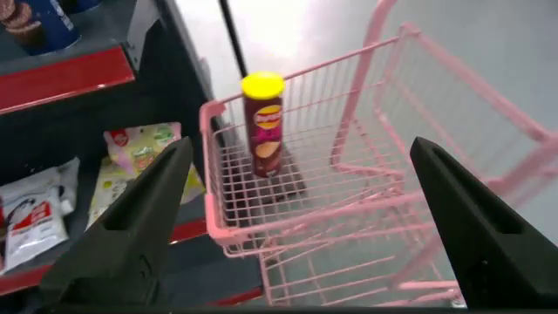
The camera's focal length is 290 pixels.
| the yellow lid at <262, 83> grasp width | 6.7 cm. |
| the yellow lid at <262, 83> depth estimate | 45.3 cm. |
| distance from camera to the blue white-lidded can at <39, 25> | 32.5 cm. |
